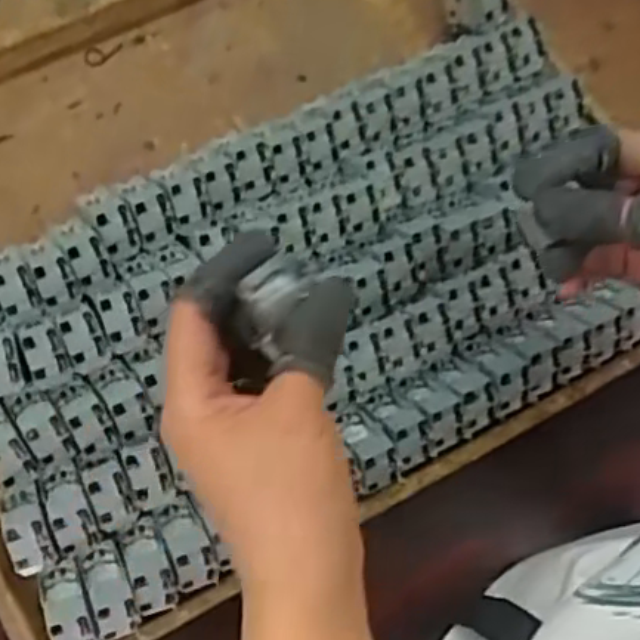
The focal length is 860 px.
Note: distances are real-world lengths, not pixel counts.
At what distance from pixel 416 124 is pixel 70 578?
368 millimetres

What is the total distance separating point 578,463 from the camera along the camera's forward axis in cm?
62.4

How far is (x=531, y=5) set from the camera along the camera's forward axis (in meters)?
0.723

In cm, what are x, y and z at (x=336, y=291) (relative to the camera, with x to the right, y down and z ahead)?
(0.6, -1.1, 35.9)

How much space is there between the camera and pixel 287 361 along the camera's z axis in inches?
13.65

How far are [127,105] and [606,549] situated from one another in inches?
16.33

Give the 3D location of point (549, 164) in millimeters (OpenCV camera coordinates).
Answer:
(113, -77, 456)

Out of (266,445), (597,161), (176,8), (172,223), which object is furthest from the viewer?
(176,8)

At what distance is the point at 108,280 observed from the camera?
1.718 feet

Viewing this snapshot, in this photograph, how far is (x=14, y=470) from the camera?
0.466 meters

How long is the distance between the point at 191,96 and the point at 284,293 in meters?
0.310

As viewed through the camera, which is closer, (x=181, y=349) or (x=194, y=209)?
(x=181, y=349)

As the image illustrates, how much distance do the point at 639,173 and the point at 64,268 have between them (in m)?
0.314

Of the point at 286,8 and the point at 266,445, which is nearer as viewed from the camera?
the point at 266,445

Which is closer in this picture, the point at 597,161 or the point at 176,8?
the point at 597,161

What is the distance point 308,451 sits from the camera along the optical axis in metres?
0.324

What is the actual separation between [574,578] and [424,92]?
0.321 meters

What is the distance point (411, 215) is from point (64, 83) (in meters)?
0.261

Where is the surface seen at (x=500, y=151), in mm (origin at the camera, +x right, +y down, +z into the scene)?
(116, -110, 596)

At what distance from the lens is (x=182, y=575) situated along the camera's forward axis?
1.553ft

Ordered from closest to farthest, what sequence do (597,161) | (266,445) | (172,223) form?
(266,445)
(597,161)
(172,223)

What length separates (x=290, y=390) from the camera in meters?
0.334

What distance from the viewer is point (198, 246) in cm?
52.4
